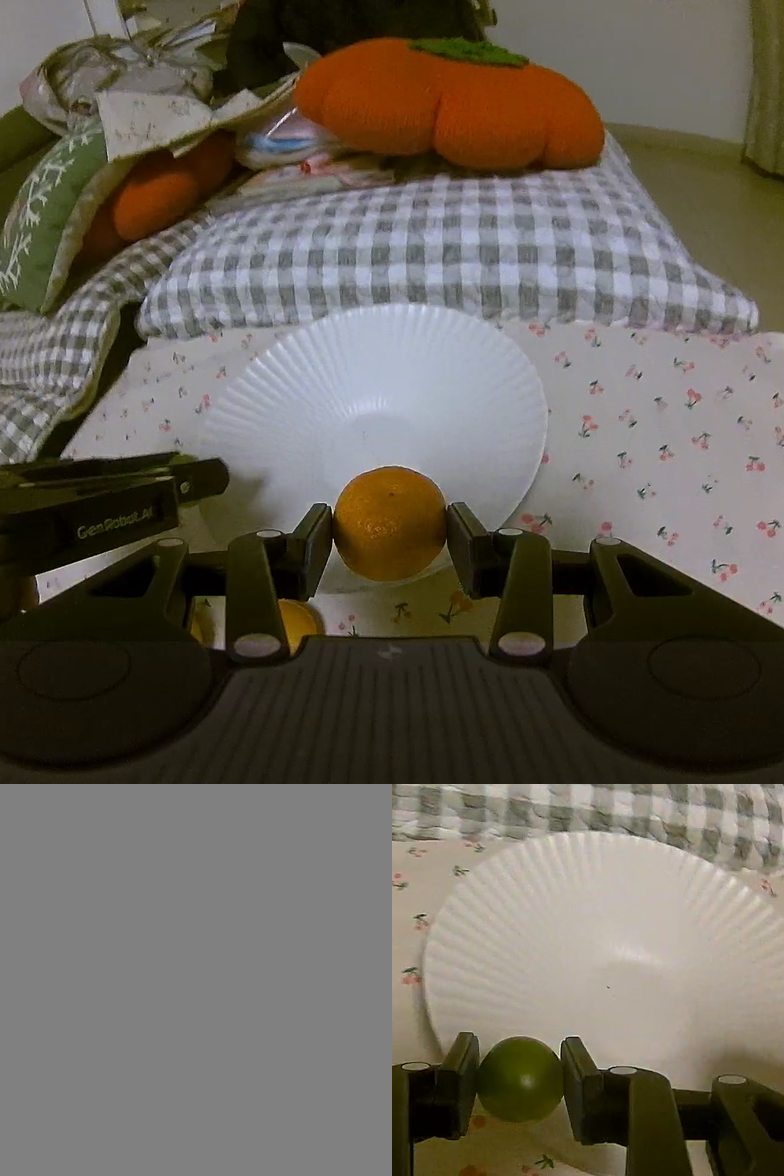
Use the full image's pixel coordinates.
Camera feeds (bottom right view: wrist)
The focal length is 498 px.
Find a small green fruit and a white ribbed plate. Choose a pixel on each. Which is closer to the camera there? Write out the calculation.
Small green fruit: pixel (520, 1078), depth ≈ 13.3 cm
White ribbed plate: pixel (533, 904), depth ≈ 26.9 cm
Depths: 13.3 < 26.9
Answer: small green fruit
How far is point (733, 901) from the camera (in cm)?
28.3
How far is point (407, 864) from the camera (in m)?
0.307
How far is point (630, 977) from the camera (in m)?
0.272
